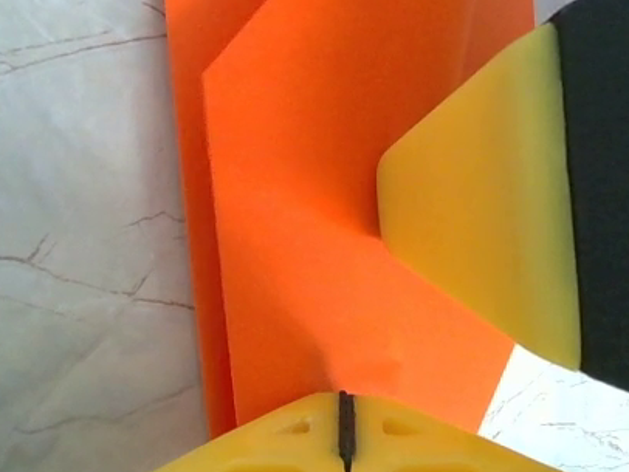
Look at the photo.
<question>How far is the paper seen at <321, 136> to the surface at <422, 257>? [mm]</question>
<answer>28 millimetres</answer>
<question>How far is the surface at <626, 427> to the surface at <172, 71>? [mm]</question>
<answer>172 millimetres</answer>
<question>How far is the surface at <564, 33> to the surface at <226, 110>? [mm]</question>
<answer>51 millimetres</answer>
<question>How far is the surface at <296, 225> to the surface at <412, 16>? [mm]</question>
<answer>48 millimetres</answer>
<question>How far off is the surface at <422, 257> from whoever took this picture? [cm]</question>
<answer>8.9 centimetres</answer>
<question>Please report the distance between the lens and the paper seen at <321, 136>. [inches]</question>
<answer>4.0 inches</answer>
